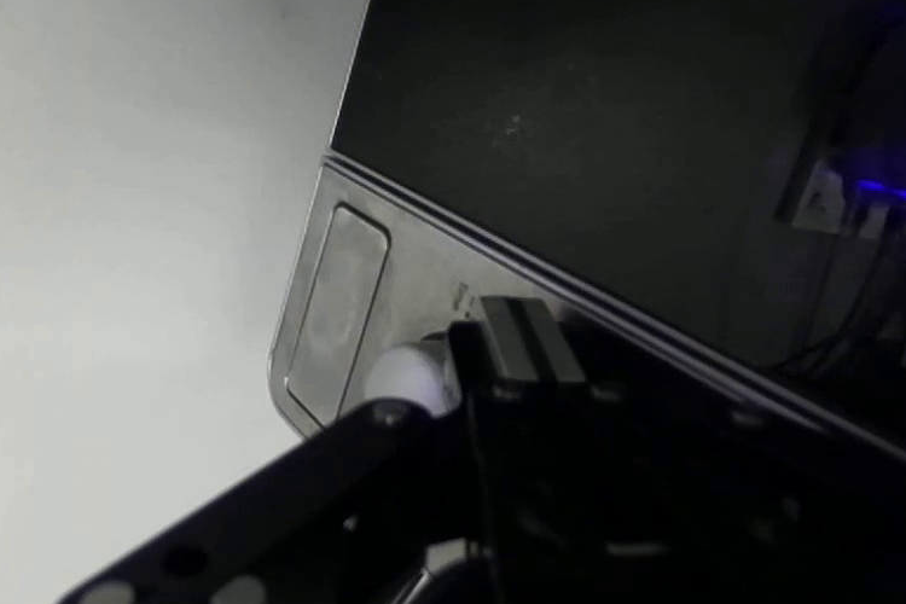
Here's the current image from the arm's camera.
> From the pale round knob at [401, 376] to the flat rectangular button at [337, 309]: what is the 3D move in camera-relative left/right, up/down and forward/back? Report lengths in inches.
0.6 inches left, 0.5 inches up, 1.6 inches forward
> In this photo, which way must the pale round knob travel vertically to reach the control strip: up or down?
up
